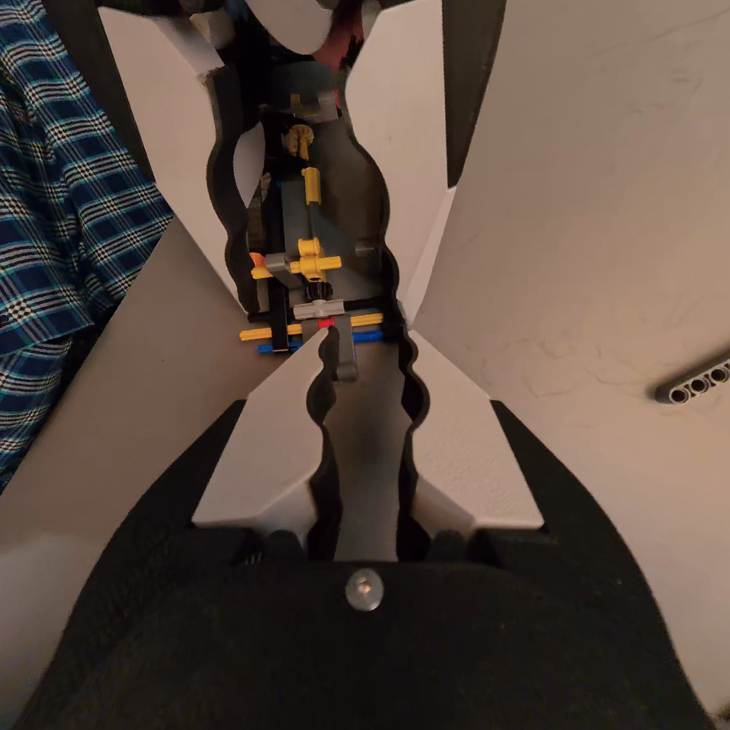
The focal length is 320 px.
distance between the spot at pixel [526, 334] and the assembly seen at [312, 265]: 10.0cm.
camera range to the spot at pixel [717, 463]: 12.9cm.
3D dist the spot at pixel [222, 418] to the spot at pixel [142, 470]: 12.9cm.
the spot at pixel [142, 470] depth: 17.6cm.
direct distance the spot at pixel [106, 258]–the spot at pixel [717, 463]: 33.4cm.
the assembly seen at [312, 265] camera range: 13.9cm.
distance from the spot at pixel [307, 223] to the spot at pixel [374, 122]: 8.3cm.
